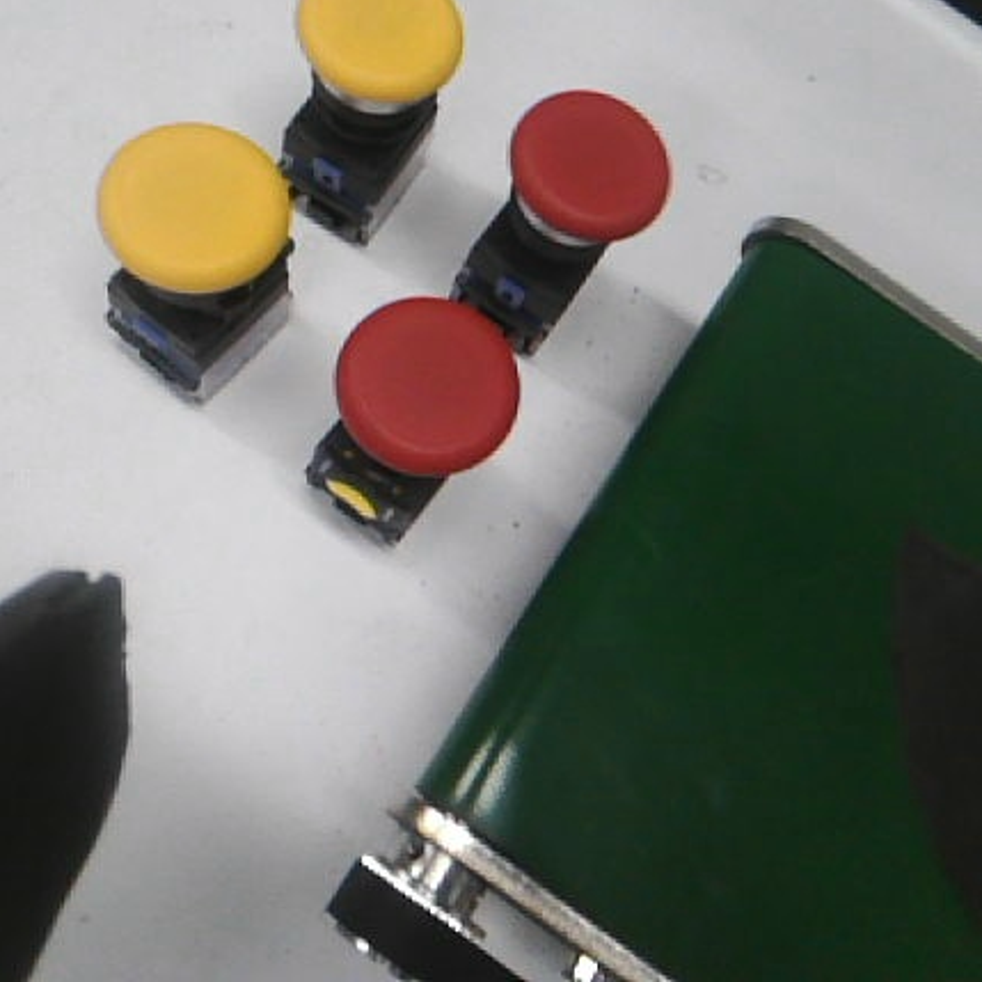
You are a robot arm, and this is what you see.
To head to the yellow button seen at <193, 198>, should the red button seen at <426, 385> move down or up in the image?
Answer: up
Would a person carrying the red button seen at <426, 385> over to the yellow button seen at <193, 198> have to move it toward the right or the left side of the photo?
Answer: left
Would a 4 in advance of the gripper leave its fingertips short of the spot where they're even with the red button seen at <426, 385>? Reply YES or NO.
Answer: YES
